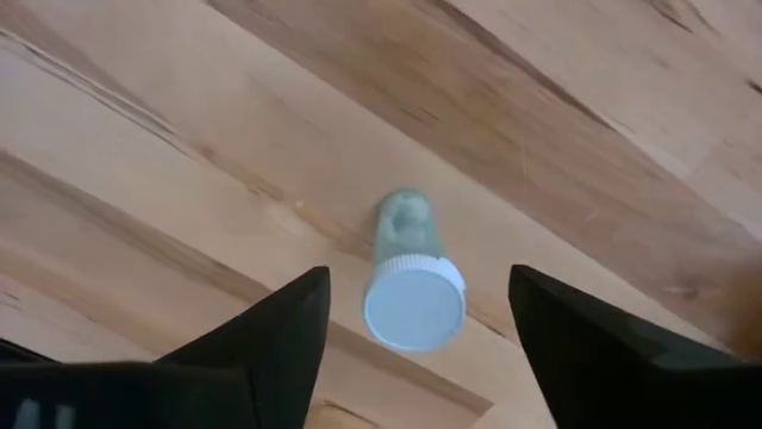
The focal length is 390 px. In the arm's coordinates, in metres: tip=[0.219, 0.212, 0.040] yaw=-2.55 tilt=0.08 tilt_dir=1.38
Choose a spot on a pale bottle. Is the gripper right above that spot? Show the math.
Pale bottle: at (408, 277)
Going straight down, the gripper lands at: (425, 278)
Error right in the picture ≈ -0.005 m
Error up in the picture ≈ 0.007 m
Picture right, in the arm's axes = (cos(yaw), sin(yaw)) = (cos(-2.55), sin(-2.55)) = (-0.830, -0.558)
Picture up, in the arm's axes = (-sin(yaw), cos(yaw)) = (0.558, -0.830)
Move = error right · picture right + error up · picture up = -0.005 · (-0.830, -0.558) + 0.007 · (0.558, -0.830) = (0.008, -0.003) m
Target = tip + move = (0.219, 0.212) + (0.008, -0.003) = (0.227, 0.209) m
Distance to move = √(0.008² + (-0.003)²) = 0.009 m
Lined up (within 0.02 m)? 0.009 < 0.02, so yes
